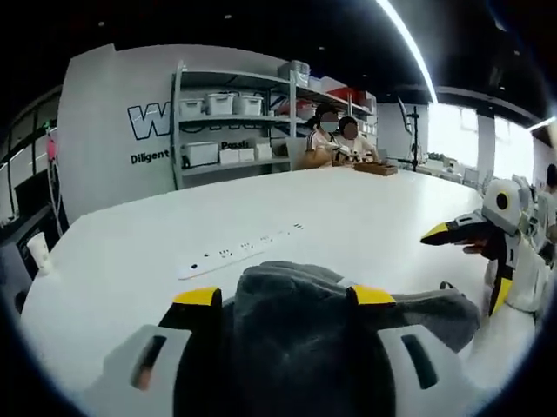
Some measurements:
- Assess if the spot at pixel (224, 88) is at a larger distance from the camera than the spot at pixel (404, 252).
- yes
- How far does the spot at pixel (211, 231) lie from the point of view of this shot? Tell me briefly.
- 38 cm from the camera.
- Please tell me the depth of the spot at pixel (160, 289) as seen from the camera. Tell me briefly.
- 20 cm, roughly.
- Which is the more distant of the spot at pixel (296, 248) and the spot at pixel (281, 296)? Tell me briefly.
- Probably the spot at pixel (296, 248).
- Find the distance between the spot at pixel (270, 129) and the camera. Answer in a sentence.
- The spot at pixel (270, 129) sits about 282 cm away.
- How far is the spot at pixel (211, 231) away from the spot at pixel (281, 296)? Tell me briefly.
- Looks like 30 cm.
- Now find how far the spot at pixel (160, 289) is from the spot at pixel (224, 88). Tell me briefly.
- About 274 cm, straight-line.
